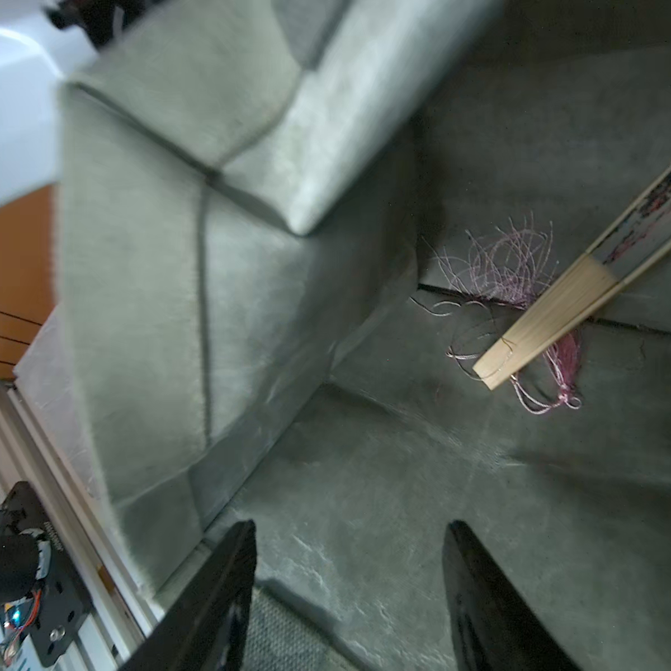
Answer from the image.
Q1. Along the gripper's pointing direction, how far is the fingertip plane from the bag located at [405, 512] in cm? Tell me briefly.
A1. 8 centimeters or so.

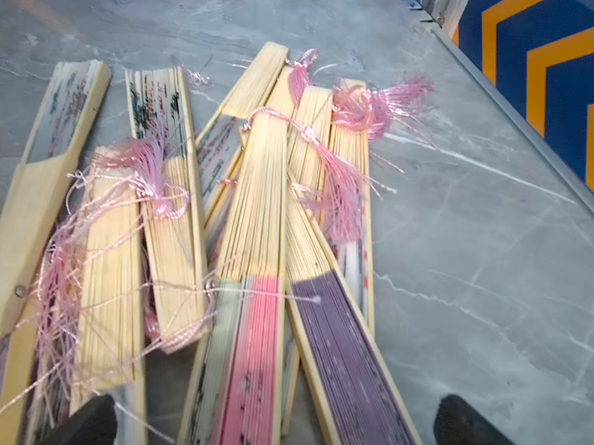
Q2. Along the gripper's pointing direction, how far is the fingertip plane from the fan leaves located at [150, 106] in cm? Tell me briefly.
A2. 18 centimeters or so.

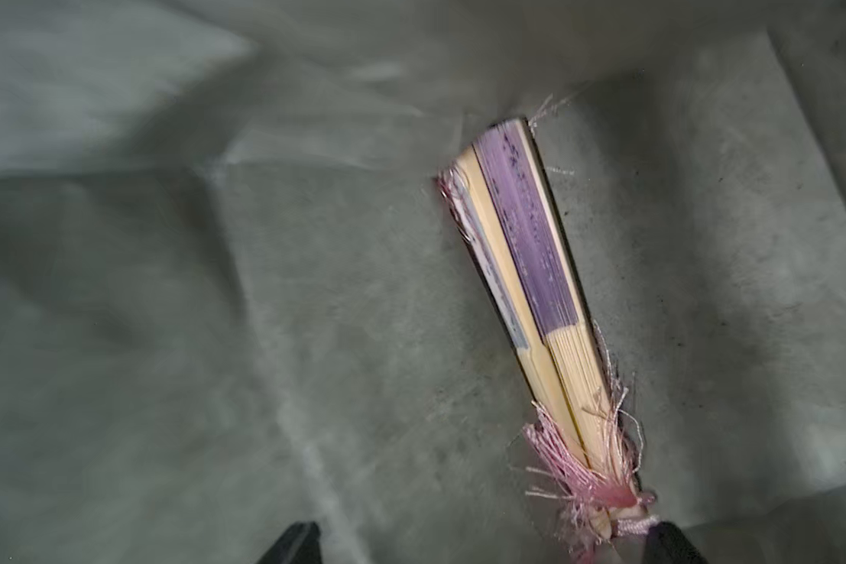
Q3. Along the gripper's pointing direction, how far is the fingertip plane from the fans located at [527, 272] in cm? Tell me briefly.
A3. 17 centimeters or so.

